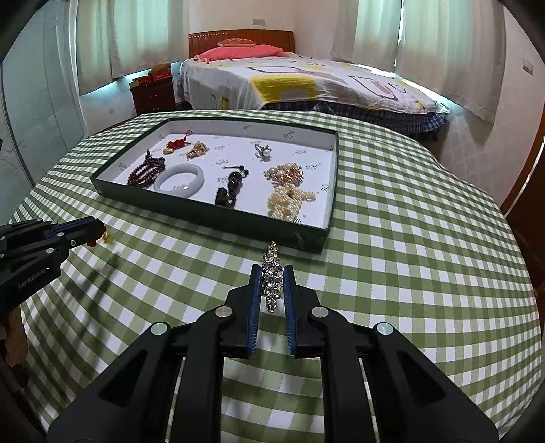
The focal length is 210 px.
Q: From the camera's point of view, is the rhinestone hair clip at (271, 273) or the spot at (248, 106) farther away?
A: The spot at (248, 106).
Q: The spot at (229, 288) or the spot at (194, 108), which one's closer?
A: The spot at (229, 288).
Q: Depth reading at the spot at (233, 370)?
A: 118 mm.
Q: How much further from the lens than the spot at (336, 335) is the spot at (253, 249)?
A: 131 mm.
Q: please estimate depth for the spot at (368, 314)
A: 148 mm.
